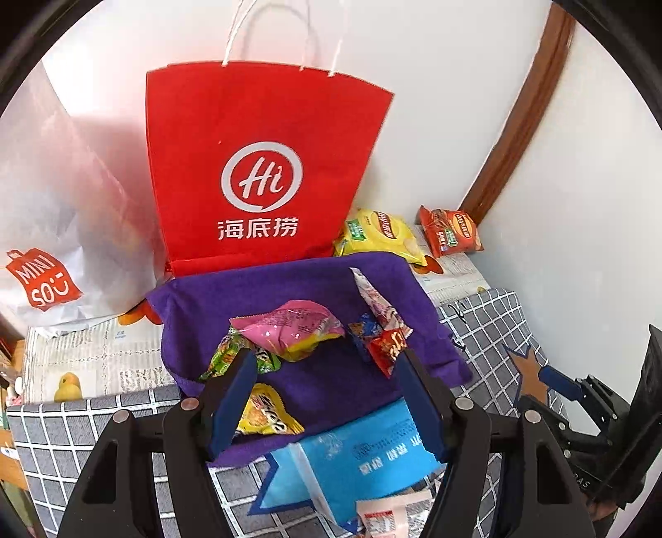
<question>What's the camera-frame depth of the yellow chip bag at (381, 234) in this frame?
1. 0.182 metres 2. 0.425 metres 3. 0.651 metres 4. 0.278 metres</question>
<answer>2</answer>
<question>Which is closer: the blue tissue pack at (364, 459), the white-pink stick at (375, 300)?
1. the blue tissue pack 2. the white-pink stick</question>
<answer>1</answer>
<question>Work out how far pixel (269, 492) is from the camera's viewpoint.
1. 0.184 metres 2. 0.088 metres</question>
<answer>1</answer>
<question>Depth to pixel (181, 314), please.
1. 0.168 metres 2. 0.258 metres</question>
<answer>2</answer>
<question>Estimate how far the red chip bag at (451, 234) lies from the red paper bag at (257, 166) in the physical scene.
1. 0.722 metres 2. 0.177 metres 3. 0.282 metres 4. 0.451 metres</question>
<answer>4</answer>
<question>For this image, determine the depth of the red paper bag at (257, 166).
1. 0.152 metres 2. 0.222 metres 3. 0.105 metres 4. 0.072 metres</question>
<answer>2</answer>
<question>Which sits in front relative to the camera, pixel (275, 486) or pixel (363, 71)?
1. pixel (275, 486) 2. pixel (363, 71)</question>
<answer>1</answer>
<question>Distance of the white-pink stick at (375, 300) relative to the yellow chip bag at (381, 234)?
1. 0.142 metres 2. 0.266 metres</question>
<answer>1</answer>
